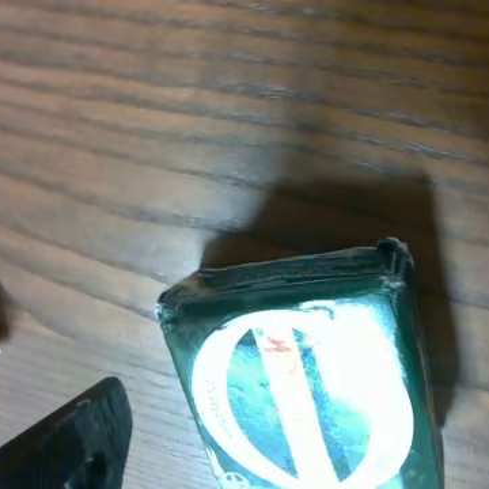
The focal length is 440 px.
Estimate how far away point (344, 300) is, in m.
0.093
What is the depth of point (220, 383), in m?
0.105
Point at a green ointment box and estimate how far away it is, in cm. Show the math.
Pixel: (294, 340)
Endpoints: (187, 396), (425, 361)
Span in the image = sqrt((425 - 187)^2 + (396 - 361)^2) = 241 px
True span: about 5.8 cm
Depth = focal length * true span / span in the image = 440 * 5.8 / 241 = 10.6 cm
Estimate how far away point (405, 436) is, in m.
0.101
